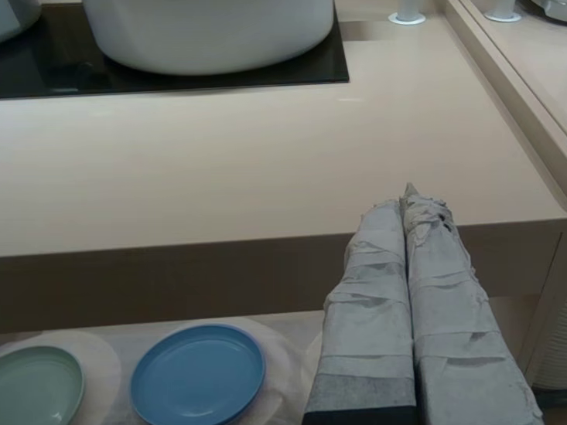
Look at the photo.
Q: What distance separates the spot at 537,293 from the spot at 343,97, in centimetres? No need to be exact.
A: Just about 29 cm.
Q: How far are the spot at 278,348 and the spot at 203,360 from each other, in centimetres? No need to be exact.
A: 11 cm
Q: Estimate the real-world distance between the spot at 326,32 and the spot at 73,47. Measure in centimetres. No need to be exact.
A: It's about 34 cm.
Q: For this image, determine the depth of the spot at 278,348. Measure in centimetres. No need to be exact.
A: Roughly 78 cm from the viewpoint.
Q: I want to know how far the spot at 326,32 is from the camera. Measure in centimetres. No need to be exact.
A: About 65 cm.
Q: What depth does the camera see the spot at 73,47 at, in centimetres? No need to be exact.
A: It's 72 cm away.
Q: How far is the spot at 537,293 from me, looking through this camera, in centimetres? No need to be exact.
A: Somewhere near 43 cm.
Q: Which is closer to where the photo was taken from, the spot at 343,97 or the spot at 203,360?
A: That's the spot at 343,97.
